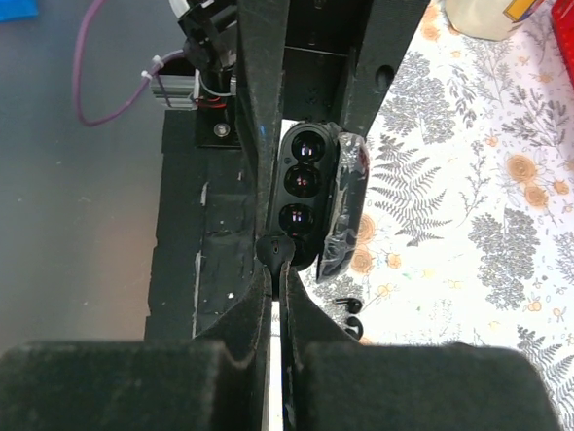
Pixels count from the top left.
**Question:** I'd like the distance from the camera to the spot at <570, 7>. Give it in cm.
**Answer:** 54.8 centimeters

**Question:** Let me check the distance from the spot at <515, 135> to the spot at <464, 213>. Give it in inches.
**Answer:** 5.6 inches

